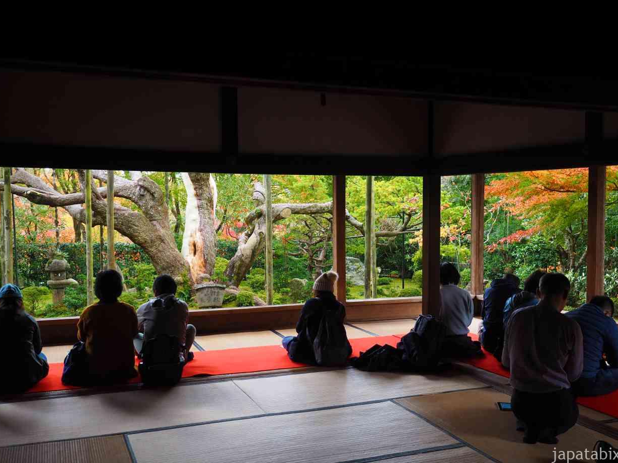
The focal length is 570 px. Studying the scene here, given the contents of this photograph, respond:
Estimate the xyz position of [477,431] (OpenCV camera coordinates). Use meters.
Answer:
(1.12, 1.33, 3.76)

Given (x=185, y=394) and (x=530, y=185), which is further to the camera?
(x=530, y=185)

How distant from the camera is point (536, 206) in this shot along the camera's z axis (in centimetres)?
837

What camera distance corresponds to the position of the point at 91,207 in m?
9.18

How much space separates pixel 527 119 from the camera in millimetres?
6012

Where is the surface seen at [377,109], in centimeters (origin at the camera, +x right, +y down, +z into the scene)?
(84, -149, 691)

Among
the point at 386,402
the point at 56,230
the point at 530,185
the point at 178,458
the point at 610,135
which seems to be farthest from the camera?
the point at 56,230

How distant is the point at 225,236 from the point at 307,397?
743cm

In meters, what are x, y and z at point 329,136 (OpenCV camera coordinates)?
(0.25, -1.12, 6.67)

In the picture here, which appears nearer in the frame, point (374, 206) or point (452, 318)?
point (452, 318)

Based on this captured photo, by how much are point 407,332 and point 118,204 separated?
20.0ft

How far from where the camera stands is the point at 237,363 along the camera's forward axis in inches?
217

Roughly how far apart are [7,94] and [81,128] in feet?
2.27

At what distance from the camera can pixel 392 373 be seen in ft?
17.2

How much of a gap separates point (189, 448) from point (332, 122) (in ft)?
14.0

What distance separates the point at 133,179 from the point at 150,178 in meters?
0.40

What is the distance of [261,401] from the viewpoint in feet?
14.3

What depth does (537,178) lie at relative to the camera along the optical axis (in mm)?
8045

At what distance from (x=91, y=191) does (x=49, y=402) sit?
5700 mm

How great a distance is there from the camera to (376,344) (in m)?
5.70

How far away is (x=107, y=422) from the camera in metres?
3.91

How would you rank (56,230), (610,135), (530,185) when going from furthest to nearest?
(56,230)
(530,185)
(610,135)

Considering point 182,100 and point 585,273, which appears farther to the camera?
point 585,273
